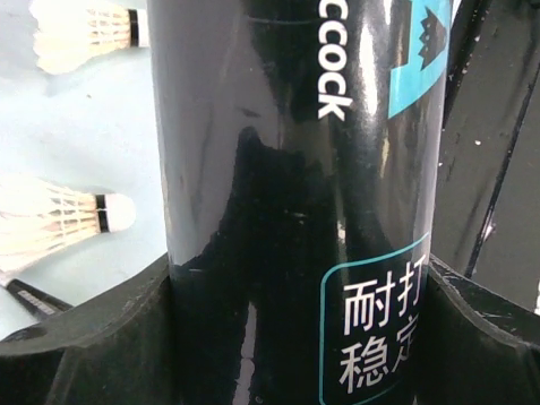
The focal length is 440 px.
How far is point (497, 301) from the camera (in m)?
0.093
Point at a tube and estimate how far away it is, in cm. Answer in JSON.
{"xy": [300, 35], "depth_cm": 7.0}
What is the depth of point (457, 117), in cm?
35.9
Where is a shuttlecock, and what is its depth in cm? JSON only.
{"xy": [34, 217], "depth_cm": 26.6}
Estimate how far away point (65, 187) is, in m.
0.314
